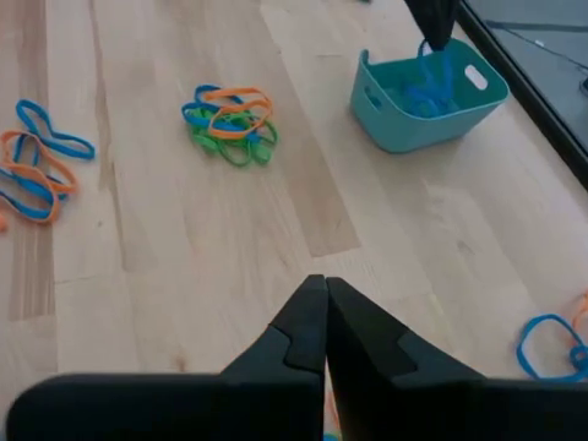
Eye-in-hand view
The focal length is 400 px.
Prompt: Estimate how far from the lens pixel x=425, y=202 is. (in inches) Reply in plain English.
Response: From the viewpoint of this photo, pixel x=425, y=202 is 15.2 inches away.

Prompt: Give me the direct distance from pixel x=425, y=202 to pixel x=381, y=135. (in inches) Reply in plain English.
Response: Pixel x=425, y=202 and pixel x=381, y=135 are 3.1 inches apart.

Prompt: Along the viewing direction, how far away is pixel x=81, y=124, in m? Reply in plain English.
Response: Looking through the camera, pixel x=81, y=124 is about 0.342 meters away.

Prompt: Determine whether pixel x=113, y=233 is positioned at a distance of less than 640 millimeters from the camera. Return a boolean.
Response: true

